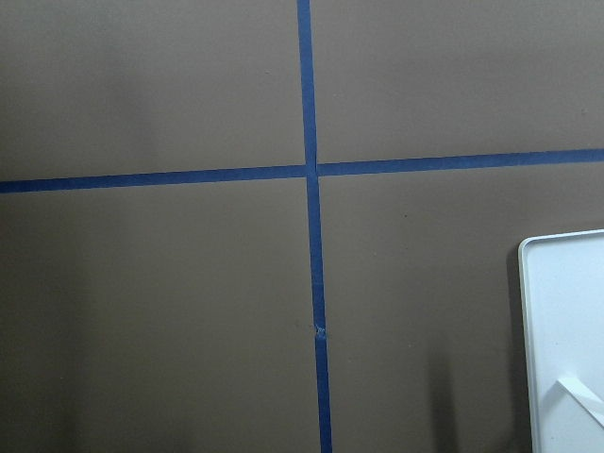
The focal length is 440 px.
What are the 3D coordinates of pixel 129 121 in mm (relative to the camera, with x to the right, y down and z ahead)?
(-143, -89, 363)

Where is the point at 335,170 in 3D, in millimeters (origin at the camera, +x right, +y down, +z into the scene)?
(26, -47, 352)

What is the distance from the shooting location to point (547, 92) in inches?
12.95

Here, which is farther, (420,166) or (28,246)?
(28,246)

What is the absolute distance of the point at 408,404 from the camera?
0.368 metres

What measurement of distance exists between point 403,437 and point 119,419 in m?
0.252

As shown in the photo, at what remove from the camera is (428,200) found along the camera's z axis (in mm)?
347

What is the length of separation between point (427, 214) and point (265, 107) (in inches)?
6.11

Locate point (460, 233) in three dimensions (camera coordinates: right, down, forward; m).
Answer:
(0.125, 0.004, 0.348)

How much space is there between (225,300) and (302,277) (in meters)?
0.069

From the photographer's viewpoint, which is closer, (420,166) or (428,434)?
(420,166)

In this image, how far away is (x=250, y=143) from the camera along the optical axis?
1.167ft

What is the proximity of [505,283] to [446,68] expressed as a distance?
0.571ft

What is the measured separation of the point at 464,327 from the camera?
35.6cm

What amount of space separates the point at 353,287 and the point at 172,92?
0.217 metres

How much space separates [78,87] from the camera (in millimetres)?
364

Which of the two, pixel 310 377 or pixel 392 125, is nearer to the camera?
pixel 392 125

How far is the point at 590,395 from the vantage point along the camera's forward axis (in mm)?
347

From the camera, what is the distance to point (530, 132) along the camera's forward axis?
0.334 m

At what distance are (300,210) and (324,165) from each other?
4.1 cm

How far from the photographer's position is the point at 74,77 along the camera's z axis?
363 mm
